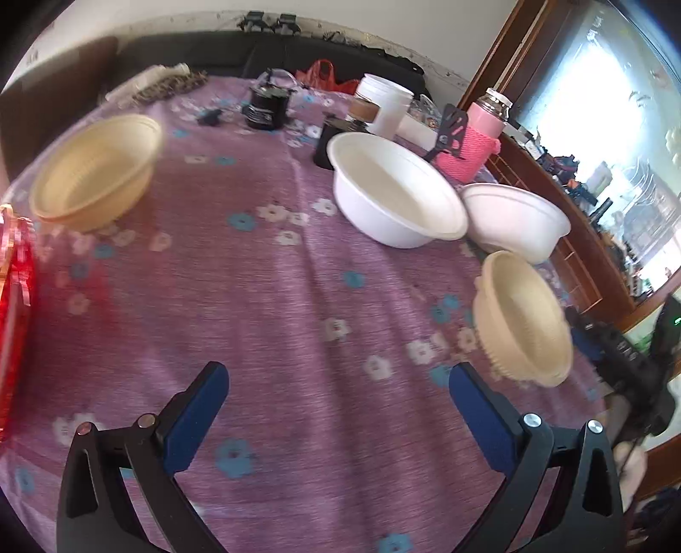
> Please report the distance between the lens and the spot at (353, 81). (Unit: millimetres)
It's roughly 886 mm from the lens.
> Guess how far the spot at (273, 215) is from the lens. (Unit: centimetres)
21.3 cm or so.
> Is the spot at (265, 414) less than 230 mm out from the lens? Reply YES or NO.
YES
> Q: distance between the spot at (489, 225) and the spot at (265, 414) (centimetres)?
The distance is about 26.5 cm.
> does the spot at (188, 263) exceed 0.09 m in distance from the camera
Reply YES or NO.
YES
